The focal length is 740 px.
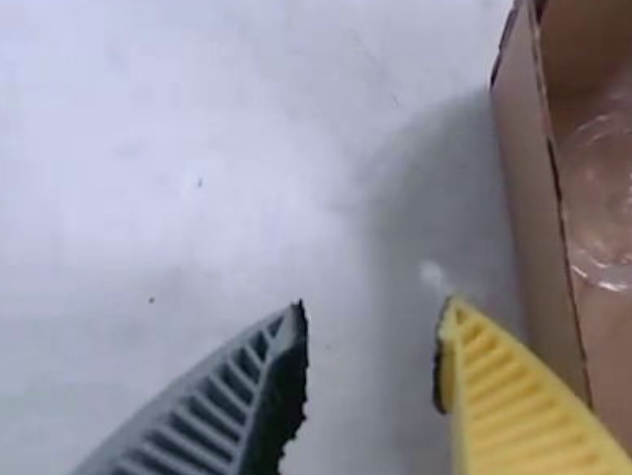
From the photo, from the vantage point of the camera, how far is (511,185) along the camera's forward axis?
5.62 inches

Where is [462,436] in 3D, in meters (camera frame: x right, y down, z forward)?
(0.020, 0.027, 0.101)

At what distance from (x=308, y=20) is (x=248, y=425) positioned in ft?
0.298

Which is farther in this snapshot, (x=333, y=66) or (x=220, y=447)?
(x=333, y=66)

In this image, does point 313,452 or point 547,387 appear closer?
point 547,387

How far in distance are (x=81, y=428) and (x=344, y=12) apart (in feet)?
0.327

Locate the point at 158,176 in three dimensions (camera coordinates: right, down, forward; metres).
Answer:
(-0.032, -0.013, 0.154)

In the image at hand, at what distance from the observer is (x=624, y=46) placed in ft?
0.415

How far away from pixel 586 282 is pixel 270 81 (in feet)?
0.249

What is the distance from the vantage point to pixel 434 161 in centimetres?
15.2

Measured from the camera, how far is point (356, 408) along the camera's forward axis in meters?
0.148

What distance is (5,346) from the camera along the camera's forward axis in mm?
152

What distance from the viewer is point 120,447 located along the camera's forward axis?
9.7 cm

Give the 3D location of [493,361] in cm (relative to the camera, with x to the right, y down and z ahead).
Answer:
(2.7, 1.9, 11.5)

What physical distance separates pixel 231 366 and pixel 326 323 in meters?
0.039

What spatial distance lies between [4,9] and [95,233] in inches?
2.06

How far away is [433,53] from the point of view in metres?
0.155

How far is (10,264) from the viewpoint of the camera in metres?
0.154

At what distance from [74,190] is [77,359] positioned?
0.111 ft

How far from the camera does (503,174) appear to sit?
5.93 inches

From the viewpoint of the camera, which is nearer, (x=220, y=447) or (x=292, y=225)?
(x=220, y=447)
